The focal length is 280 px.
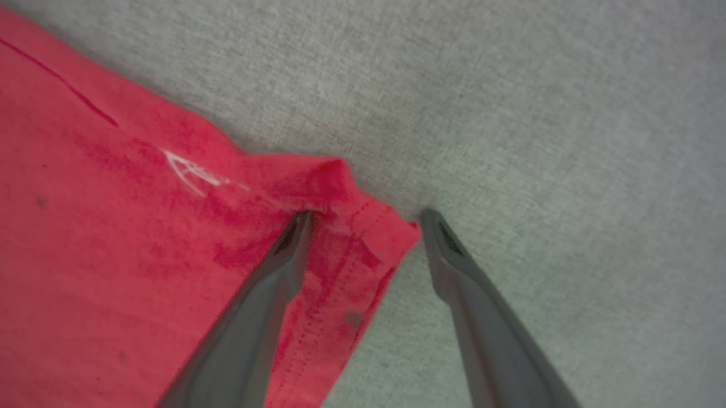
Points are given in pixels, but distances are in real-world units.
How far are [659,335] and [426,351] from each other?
0.12 metres

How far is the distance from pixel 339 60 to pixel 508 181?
2.81 inches

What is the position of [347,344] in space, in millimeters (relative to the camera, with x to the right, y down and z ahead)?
(-5, 58, 110)

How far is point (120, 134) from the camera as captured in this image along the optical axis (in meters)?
0.08

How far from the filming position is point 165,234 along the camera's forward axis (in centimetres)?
9.3

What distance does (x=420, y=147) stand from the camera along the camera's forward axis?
94 mm

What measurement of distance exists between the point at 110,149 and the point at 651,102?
0.19 metres

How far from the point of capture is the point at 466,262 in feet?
0.26

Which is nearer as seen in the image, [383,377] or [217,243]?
[217,243]

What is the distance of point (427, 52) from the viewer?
8.8cm

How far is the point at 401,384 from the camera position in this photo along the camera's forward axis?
121 mm

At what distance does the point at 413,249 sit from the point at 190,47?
0.10 meters

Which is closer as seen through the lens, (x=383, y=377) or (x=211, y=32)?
(x=211, y=32)

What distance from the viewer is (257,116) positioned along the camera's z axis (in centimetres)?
8.8

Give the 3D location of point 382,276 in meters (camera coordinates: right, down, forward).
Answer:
(0.008, 0.028, 0.101)

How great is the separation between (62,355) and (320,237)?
114mm

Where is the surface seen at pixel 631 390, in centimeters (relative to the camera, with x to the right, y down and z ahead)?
(14.1, 9.9, 13.4)

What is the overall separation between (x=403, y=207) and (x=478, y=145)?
0.110 feet

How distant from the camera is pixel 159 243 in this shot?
0.308ft

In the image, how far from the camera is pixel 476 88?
91 mm

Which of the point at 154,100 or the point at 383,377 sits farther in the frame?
the point at 383,377
